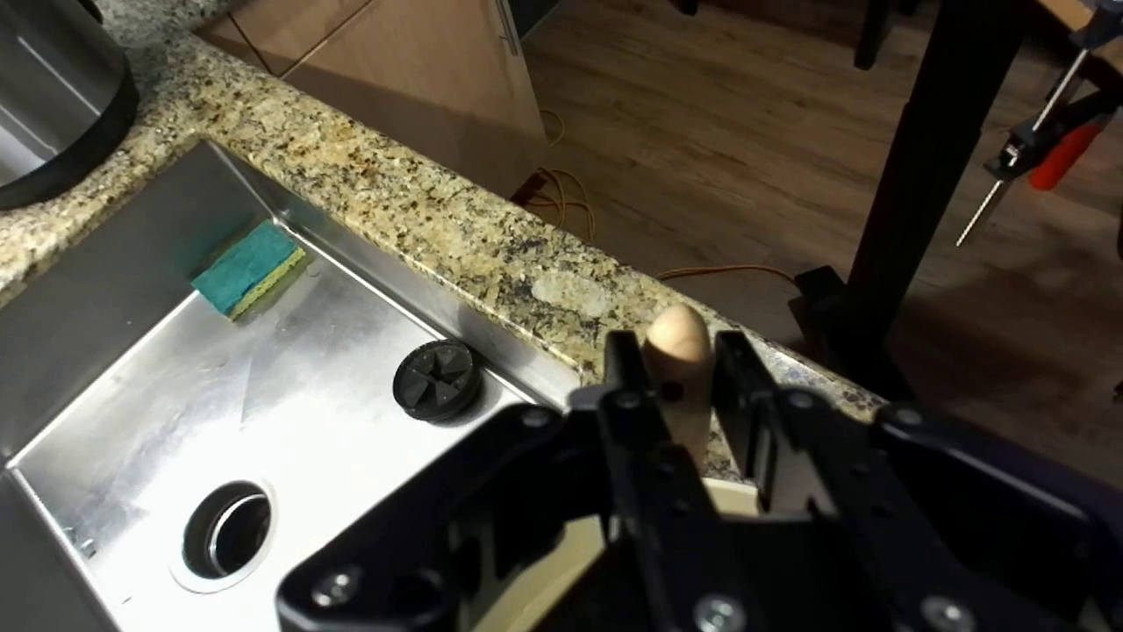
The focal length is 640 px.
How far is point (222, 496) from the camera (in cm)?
63.8
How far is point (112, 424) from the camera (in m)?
0.689
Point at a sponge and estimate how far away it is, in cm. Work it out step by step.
Location: (250, 269)
Opposite edges: (211, 304), (289, 234)
Size in pixels = √((289 − 211)² + (304 − 234)²) = 105 px
Actual size ≈ 11.4 cm
Distance from the camera = focal length × actual size / size in pixels = 640 × 11.4 / 105 = 69.5 cm
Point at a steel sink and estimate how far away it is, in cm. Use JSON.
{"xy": [333, 377], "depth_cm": 67.6}
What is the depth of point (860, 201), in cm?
147.7
